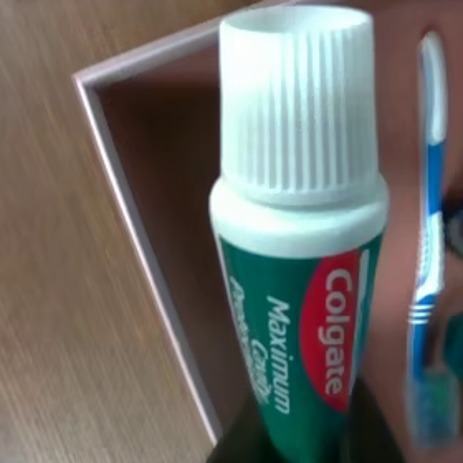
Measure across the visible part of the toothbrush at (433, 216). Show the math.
Real size ≈ 19.6 cm
Opposite edges: (433, 32), (433, 447)
Size in pixels = 447 - 32 = 415 px
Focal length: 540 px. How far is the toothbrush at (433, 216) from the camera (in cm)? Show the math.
Depth = focal length * real size / size in pixels = 540 * 19.6 / 415 = 25.5 cm
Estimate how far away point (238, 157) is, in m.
0.060
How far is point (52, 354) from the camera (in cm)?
24.5
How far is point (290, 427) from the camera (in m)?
0.072
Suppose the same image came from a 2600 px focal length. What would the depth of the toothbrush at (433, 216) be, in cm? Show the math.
Depth = focal length * real size / size in pixels = 2600 * 19.6 / 415 = 122.8 cm
